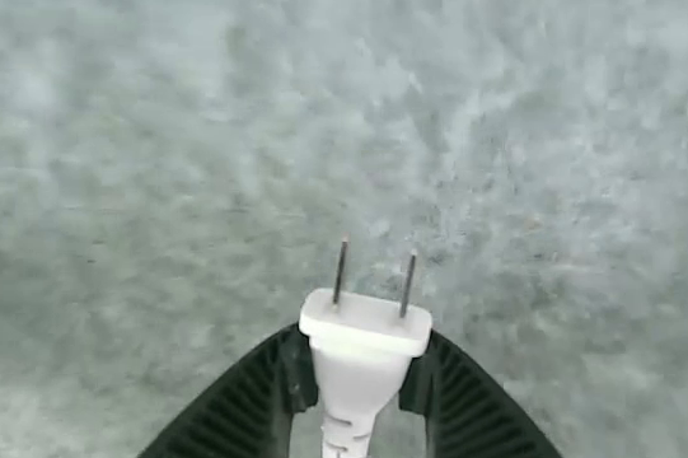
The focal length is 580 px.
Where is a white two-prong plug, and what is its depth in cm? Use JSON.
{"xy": [365, 337], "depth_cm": 11.8}
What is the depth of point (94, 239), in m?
0.18
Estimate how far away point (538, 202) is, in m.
0.17
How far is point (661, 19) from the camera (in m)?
0.14
